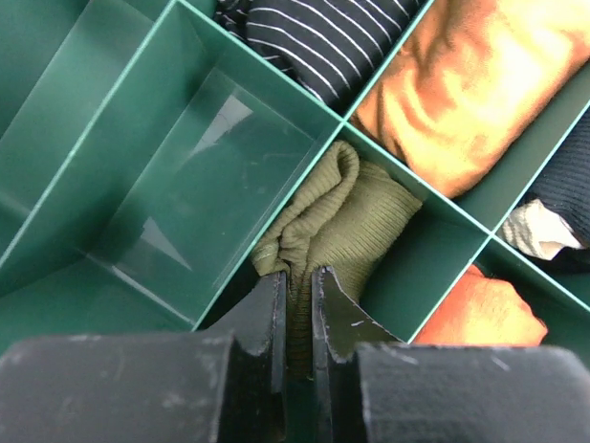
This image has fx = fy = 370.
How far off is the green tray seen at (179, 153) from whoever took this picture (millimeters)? 169 mm
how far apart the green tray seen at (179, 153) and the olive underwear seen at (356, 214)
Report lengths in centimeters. 8.6 cm
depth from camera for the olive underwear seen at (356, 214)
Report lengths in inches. 5.4 in
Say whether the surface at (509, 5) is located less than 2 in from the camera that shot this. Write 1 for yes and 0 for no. 0
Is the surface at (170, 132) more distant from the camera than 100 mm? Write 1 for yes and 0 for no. 1
